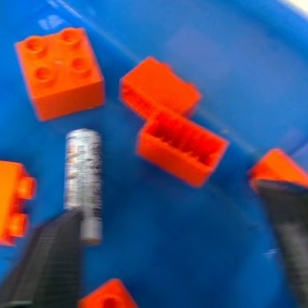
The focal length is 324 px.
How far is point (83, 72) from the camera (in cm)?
13.4
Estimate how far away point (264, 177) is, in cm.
13.7
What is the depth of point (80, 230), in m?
0.094
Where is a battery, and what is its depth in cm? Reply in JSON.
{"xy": [83, 179], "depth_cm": 12.8}
